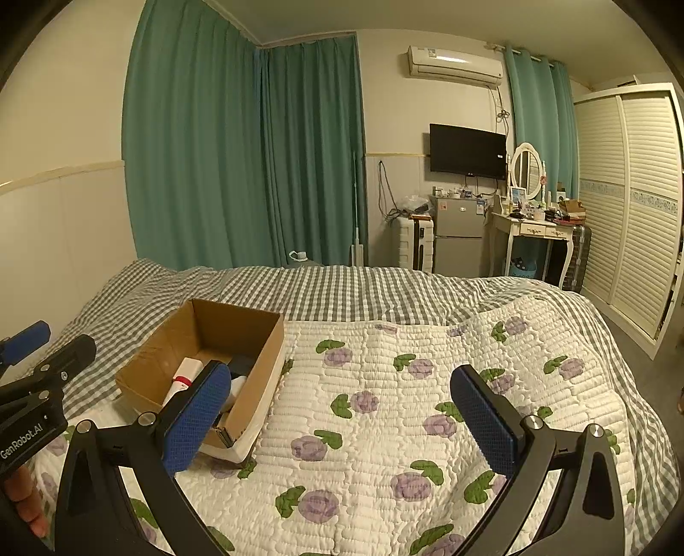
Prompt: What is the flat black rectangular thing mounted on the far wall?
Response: A television.

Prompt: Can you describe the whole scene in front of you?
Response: I'm looking across a bed with a checked cover and a white quilt patterned with purple flowers, and an open cardboard box holding a few items sits on the left. Behind the bed are long green curtains, a small grey fridge, a wall-mounted TV and an air conditioner. On the right there is a white dressing table with an oval mirror, next to a white wardrobe.

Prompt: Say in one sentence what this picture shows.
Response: It shows a bedroom seen from over a bed, with gripper jaws in the foreground and an open cardboard box lying on a floral quilt.

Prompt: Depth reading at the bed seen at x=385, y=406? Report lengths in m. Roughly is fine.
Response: Maybe 0.36 m.

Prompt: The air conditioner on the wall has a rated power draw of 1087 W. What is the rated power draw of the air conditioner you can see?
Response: 1087 W.

